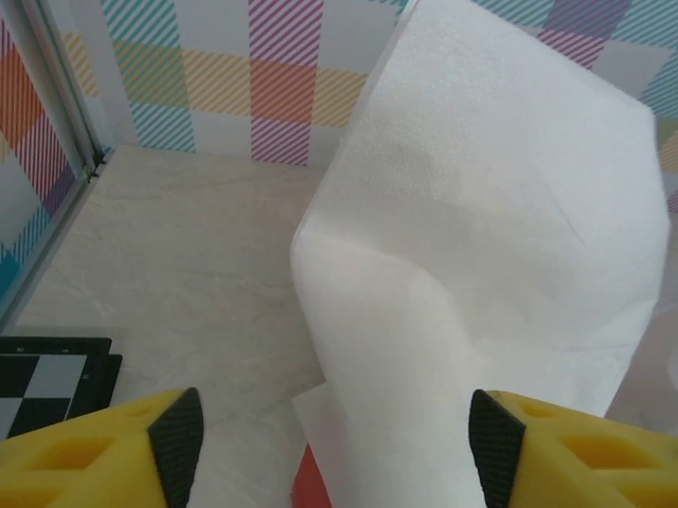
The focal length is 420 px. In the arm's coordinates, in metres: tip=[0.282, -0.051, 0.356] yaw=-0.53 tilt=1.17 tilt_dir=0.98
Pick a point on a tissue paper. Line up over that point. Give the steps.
Tissue paper: at (477, 265)
Where the gripper would land: below the picture
Offset right in the picture ≈ 0.052 m
Offset up in the picture ≈ 0.059 m
Picture right, in the arm's axes = (cos(yaw), sin(yaw)) = (cos(-0.53), sin(-0.53)) = (0.863, -0.506)
Picture up, in the arm's axes = (-sin(yaw), cos(yaw)) = (0.506, 0.863)
Move = offset right × picture right + offset up × picture up = 0.052 × (0.863, -0.506) + 0.059 × (0.506, 0.863) = (0.075, 0.025) m
New position = tip + move = (0.282, -0.051) + (0.075, 0.025) = (0.357, -0.026) m
Distance to move = √(0.075² + 0.025²) = 0.079 m
Lined up before the move (within 0.02 m)? 0.079 ≥ 0.02, so no
